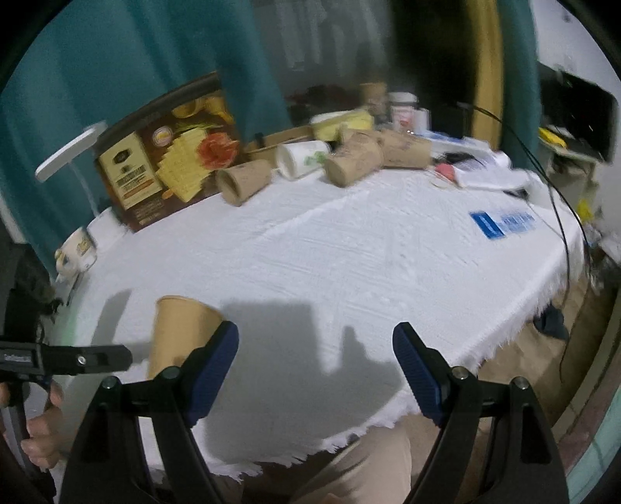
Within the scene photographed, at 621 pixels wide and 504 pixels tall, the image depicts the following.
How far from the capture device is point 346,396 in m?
0.16

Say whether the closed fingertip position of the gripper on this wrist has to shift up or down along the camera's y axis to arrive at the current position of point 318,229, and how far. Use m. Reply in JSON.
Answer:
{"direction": "up", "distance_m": 0.075}

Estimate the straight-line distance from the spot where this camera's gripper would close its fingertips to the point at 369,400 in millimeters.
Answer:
82

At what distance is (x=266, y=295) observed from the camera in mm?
246

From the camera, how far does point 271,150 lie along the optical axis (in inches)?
18.31

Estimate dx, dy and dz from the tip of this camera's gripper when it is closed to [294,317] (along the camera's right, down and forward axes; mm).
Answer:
(-20, 18, 89)

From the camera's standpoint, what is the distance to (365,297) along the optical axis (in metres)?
0.22

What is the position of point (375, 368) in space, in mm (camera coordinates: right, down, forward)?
(48, 85, 168)

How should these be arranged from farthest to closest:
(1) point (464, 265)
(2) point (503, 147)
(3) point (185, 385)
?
(2) point (503, 147)
(1) point (464, 265)
(3) point (185, 385)

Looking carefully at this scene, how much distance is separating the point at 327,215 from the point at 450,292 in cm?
19.1

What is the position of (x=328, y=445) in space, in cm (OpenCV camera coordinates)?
(1.1, 13.7, 13.6)

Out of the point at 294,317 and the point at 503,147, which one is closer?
the point at 294,317

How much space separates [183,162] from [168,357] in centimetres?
42.2

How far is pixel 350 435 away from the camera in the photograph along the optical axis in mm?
140

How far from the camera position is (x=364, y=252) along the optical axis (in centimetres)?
26.1

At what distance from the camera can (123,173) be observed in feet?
1.21

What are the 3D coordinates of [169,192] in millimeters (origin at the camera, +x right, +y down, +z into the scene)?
(-317, -147, 440)

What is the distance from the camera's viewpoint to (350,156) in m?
0.34

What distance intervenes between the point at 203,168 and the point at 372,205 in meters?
0.35

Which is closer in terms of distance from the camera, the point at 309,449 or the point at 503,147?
the point at 309,449

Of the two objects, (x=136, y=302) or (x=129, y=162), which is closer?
(x=136, y=302)

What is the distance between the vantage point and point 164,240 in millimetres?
387

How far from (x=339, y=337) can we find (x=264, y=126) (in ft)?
1.74

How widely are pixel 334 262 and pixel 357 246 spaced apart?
1.34 inches

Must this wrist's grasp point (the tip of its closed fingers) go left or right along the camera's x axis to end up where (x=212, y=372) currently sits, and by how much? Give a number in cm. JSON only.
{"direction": "left", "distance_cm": 4.1}

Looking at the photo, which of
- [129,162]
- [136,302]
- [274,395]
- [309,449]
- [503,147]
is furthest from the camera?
[503,147]

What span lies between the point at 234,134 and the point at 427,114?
1.350ft
